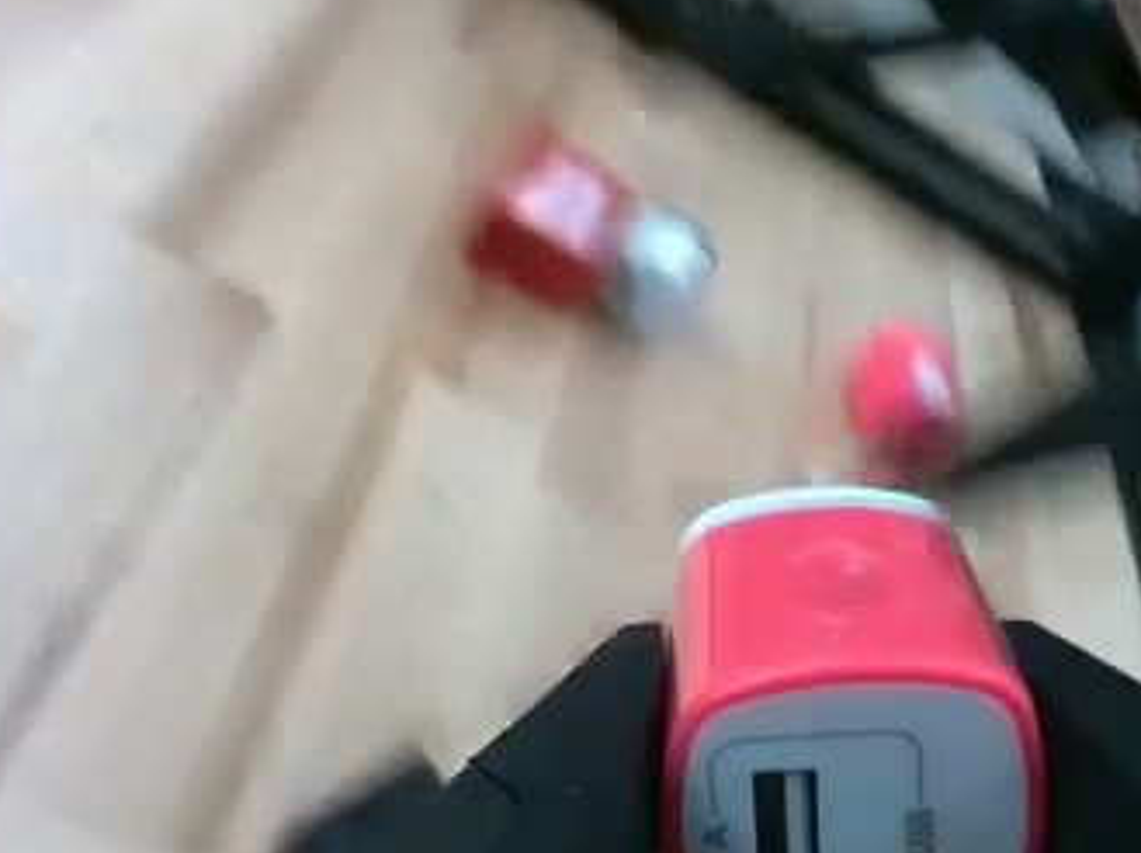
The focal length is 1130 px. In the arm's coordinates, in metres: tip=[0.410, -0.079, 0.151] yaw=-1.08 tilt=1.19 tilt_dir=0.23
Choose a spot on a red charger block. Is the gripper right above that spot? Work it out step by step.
Red charger block: at (847, 726)
Where the gripper would land: (842, 664)
Offset right in the image ≈ -0.013 m
Offset up in the image ≈ -0.019 m
Image right, in the arm's axes = (cos(yaw), sin(yaw)) = (cos(-1.08), sin(-1.08)) = (0.471, -0.882)
Image up, in the arm's axes = (-sin(yaw), cos(yaw)) = (0.882, 0.471)
Move = offset right × image right + offset up × image up = -0.013 × (0.471, -0.882) + (-0.019) × (0.882, 0.471) = (-0.023, 0.003) m
Target = tip + move = (0.410, -0.079) + (-0.023, 0.003) = (0.387, -0.076) m
Length of the move = √((-0.023)² + 0.003²) = 0.023 m
Lined up (within 0.02 m)? 0.023 ≥ 0.02, so no
